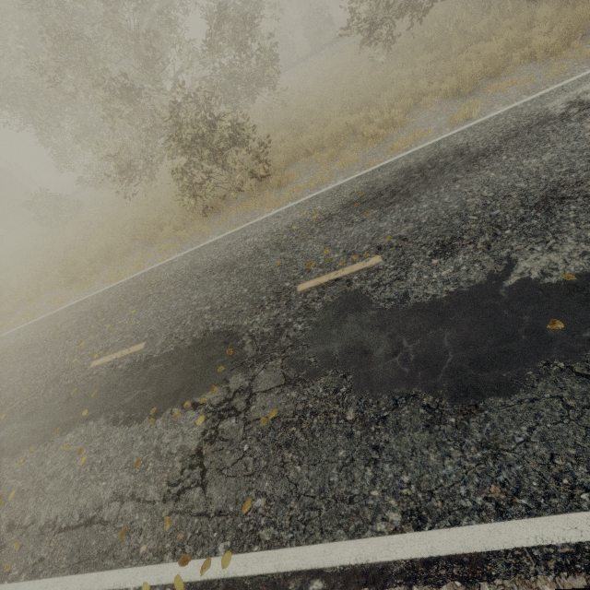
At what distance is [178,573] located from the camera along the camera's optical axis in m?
3.19

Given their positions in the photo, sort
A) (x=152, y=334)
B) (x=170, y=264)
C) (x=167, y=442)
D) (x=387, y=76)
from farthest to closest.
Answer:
(x=387, y=76) → (x=170, y=264) → (x=152, y=334) → (x=167, y=442)

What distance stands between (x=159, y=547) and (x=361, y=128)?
1093cm

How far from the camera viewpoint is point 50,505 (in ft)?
14.8

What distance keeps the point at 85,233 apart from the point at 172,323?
14.9 meters

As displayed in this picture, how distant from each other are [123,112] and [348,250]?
9.30 m

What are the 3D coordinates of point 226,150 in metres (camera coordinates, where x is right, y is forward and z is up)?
(-2.33, 10.02, 4.90)

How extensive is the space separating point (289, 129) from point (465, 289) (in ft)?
37.2

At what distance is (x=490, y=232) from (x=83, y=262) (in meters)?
14.0

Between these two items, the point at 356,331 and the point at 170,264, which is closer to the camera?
the point at 356,331

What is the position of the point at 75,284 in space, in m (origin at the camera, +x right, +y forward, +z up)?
(-8.93, 11.98, 0.43)

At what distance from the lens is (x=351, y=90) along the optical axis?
12.9 meters

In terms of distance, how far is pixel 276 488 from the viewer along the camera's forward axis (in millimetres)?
3312

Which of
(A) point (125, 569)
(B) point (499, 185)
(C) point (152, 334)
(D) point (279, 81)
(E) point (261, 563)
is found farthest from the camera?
(D) point (279, 81)

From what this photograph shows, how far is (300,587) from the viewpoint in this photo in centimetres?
275

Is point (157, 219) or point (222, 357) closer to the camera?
point (222, 357)

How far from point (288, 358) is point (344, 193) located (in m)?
4.59

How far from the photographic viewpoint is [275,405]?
3979mm

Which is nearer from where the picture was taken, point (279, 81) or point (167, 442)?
point (167, 442)

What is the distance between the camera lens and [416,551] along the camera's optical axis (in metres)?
2.53

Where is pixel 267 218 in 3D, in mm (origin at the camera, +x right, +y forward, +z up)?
(-745, 8078, 2083)

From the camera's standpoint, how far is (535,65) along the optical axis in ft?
25.8

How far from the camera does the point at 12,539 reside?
14.4ft
